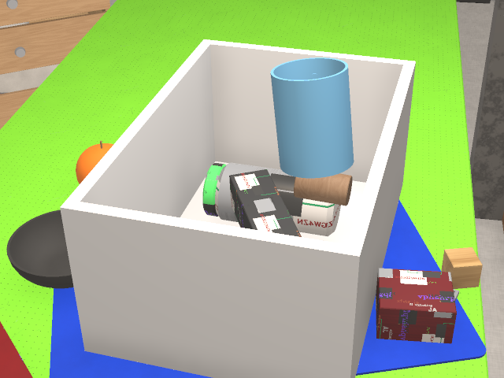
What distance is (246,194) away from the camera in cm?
84.6

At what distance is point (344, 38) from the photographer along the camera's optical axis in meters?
1.44

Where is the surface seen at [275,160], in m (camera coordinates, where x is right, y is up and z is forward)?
(0.030, 0.037, 1.052)

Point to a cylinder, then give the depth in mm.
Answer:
[324,189], 866 mm

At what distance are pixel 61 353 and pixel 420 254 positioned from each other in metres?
0.40

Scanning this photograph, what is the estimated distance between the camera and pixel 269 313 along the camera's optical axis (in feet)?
2.28

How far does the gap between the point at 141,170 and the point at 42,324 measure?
0.19 metres

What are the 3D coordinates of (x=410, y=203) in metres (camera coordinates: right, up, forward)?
(0.196, -0.018, 1.000)

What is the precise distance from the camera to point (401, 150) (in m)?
0.92

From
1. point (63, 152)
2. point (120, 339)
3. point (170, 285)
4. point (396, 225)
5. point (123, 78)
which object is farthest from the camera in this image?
point (123, 78)

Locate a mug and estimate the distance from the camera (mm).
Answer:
[313,116], 825 mm

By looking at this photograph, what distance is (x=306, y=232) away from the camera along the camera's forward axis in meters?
0.93

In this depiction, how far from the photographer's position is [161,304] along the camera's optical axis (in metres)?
0.73

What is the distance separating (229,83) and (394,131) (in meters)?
0.28

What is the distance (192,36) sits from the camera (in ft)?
4.76

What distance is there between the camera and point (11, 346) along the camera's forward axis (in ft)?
2.45

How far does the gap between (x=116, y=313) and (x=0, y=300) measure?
17.9 centimetres

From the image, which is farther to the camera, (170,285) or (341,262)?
(170,285)

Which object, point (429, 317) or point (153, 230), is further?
point (429, 317)
